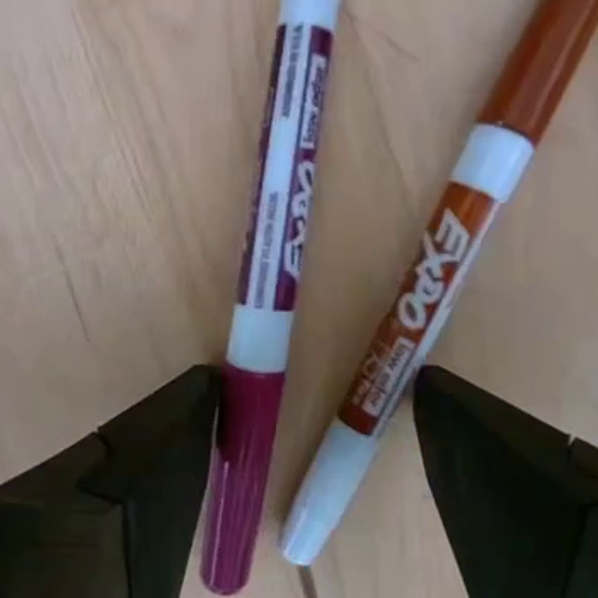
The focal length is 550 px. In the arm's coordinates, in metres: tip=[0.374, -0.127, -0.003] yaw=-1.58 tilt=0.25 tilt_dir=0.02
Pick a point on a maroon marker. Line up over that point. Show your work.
Maroon marker: at (259, 309)
Spot straight below the gripper: (317, 391)
Error right in the image ~ -0.011 m
Error up in the image ~ 0.018 m
Image right, in the arm's axes = (cos(yaw), sin(yaw)) = (cos(-1.58), sin(-1.58)) = (-0.009, -1.000)
Image up, in the arm's axes = (-sin(yaw), cos(yaw)) = (1.000, -0.009)
Move = error right * image right + error up * image up = -0.011 * (-0.009, -1.000) + 0.018 * (1.000, -0.009) = (0.018, 0.011) m
New position = tip + move = (0.374, -0.127) + (0.018, 0.011) = (0.392, -0.116) m
Distance to move = sqrt(0.018**2 + 0.011**2) = 0.021 m
Lined up already (within 0.02 m)? 0.021 >= 0.02, so no
